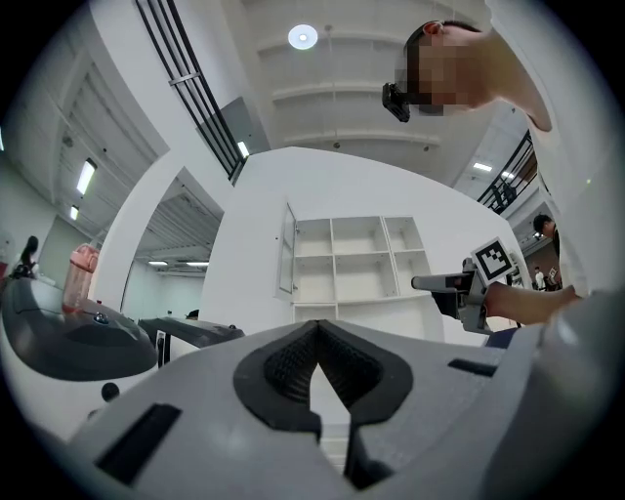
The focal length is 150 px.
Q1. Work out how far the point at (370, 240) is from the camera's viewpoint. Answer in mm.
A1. 1295

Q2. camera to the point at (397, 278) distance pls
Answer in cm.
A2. 88.8

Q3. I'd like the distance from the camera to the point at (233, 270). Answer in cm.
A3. 133.8

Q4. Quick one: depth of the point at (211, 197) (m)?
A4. 1.501

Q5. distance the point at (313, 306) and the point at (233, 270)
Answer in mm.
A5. 911

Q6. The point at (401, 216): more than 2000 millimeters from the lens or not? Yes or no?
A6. No

